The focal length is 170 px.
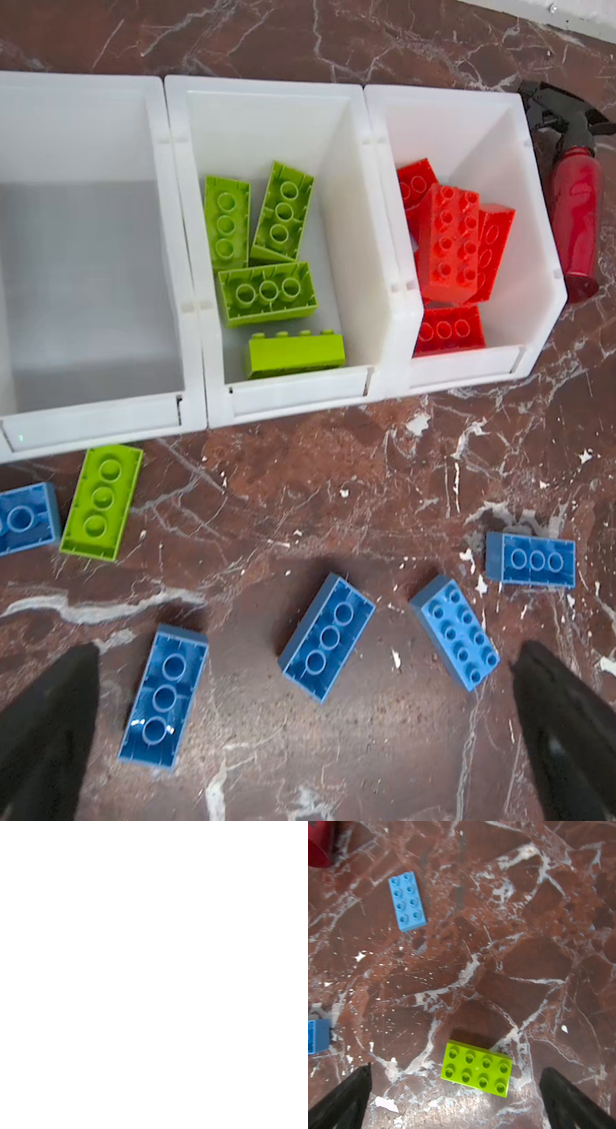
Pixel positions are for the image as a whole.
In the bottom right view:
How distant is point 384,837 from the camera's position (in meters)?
0.229

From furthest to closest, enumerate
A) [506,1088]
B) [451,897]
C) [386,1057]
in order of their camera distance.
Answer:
[451,897], [386,1057], [506,1088]

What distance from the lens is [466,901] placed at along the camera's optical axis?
0.693 feet

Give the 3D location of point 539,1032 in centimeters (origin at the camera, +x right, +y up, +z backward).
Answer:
(8.0, -5.6, -18.6)

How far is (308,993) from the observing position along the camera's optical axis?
0.200 metres

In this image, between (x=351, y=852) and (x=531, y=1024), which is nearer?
(x=531, y=1024)

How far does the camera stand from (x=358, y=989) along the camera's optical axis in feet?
0.653

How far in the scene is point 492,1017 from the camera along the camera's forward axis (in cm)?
19.0

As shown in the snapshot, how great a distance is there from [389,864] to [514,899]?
0.165 meters

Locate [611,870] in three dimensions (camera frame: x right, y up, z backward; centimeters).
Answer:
(17.2, 11.2, -21.0)

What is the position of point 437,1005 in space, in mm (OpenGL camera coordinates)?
(-28, -32, -194)

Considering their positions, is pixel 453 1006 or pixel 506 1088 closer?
pixel 506 1088

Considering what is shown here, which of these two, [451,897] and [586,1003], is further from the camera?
[451,897]

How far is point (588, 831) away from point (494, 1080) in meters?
0.287

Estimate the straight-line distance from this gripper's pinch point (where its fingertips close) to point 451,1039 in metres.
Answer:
0.095

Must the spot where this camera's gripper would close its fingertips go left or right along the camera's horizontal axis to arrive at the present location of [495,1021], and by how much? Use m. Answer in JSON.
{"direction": "right", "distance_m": 0.042}

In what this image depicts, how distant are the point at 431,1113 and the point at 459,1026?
3.46 inches

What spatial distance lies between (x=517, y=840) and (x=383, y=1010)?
25.4cm

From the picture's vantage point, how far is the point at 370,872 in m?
0.222

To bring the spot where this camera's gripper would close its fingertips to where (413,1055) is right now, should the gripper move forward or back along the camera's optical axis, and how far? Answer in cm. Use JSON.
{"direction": "forward", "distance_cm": 9.2}

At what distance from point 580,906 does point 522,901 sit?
0.208 feet

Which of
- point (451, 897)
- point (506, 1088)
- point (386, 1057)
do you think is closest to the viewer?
point (506, 1088)

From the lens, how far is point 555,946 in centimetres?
19.9

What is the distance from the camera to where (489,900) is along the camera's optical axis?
21.0 centimetres

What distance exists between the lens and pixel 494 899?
210 mm

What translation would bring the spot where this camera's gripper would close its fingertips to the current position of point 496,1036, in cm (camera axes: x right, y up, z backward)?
(4.2, -1.1, -9.3)

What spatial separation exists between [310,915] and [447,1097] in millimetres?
266
